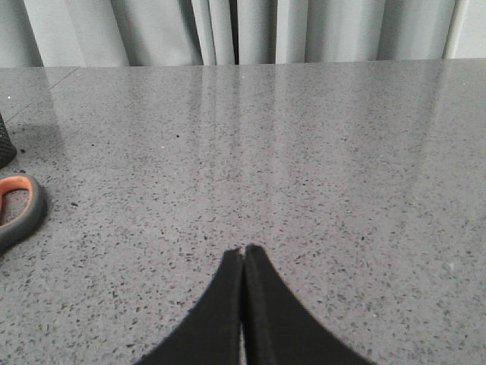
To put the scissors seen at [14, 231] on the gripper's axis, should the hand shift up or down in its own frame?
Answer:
Go down.
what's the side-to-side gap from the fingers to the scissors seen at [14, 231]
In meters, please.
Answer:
Roughly 0.136 m to the left.
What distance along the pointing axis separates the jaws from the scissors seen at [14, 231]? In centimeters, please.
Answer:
9.9 cm more.
